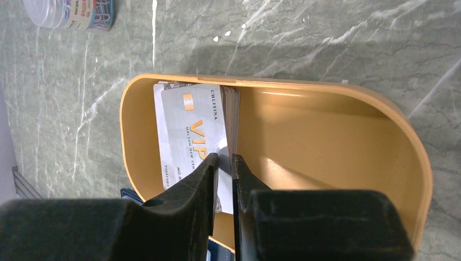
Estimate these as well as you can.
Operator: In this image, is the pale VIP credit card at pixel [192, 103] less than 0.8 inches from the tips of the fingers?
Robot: no
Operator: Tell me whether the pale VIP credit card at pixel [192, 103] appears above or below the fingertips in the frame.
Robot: above
